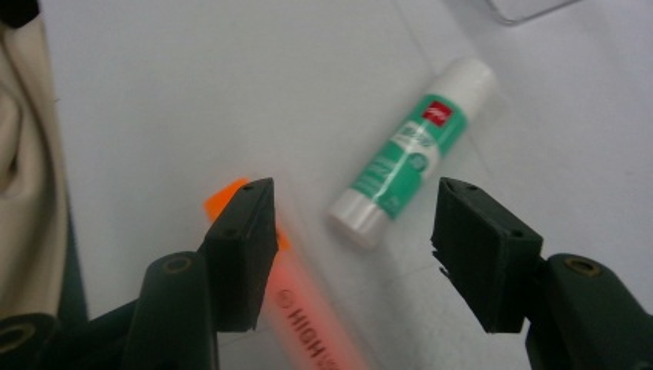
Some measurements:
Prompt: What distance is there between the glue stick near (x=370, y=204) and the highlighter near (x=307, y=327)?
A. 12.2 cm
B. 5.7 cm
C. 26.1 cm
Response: B

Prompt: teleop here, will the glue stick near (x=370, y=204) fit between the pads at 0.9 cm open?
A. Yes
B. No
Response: B

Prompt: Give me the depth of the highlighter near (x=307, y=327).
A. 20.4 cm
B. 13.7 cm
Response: B

